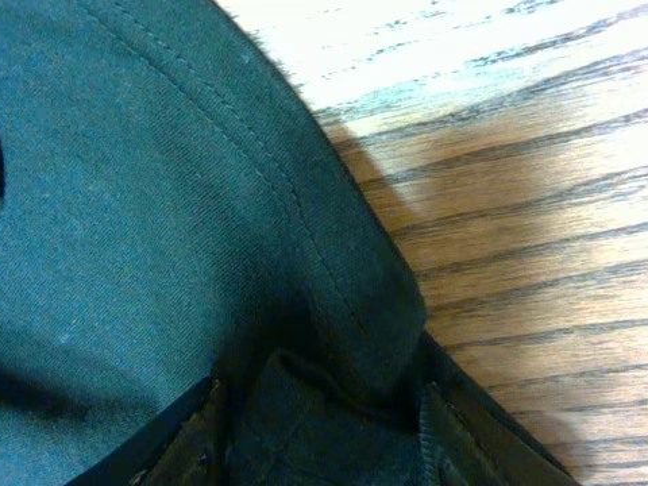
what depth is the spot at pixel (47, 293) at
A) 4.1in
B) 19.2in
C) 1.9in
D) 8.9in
A)
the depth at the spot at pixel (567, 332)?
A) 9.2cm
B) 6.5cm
A)
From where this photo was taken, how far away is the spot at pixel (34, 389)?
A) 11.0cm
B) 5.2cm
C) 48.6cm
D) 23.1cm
A)
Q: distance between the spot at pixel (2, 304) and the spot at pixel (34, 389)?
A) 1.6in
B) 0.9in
B)
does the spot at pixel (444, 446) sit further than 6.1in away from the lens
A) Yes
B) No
B)
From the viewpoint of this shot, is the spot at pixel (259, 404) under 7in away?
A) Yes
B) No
A)
